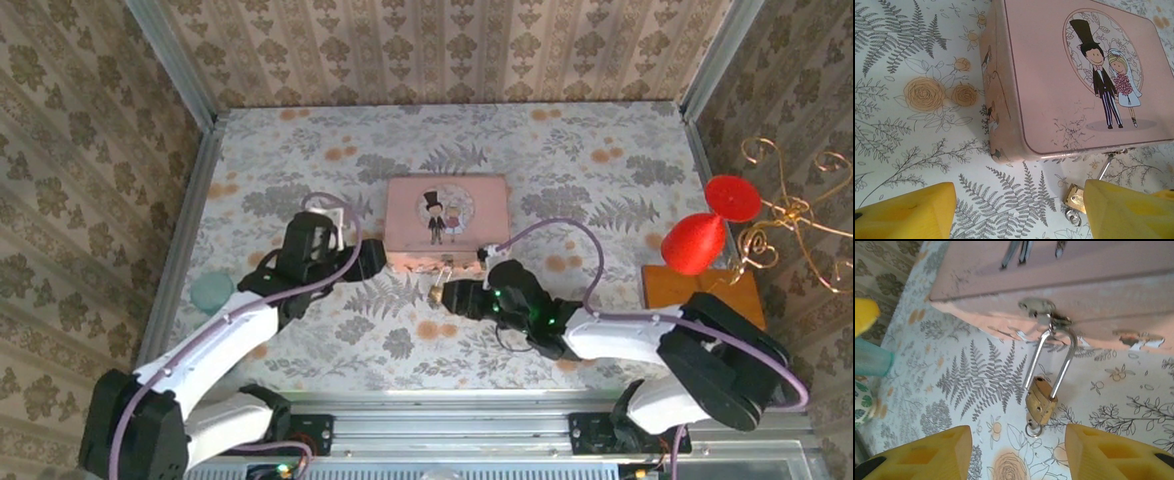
Side offset from my fingertips to the padlock at (1074, 198)?
=> 69 millimeters to the right, more or less.
How far forward is the padlock at (1074, 198), measured from the fingertips along where the gripper points?
=> About 100 millimeters.
Vertically, in the tool's frame, how far is it from the tool tip's line to the padlock at (1074, 198)?
=> Looks like 117 millimeters down.
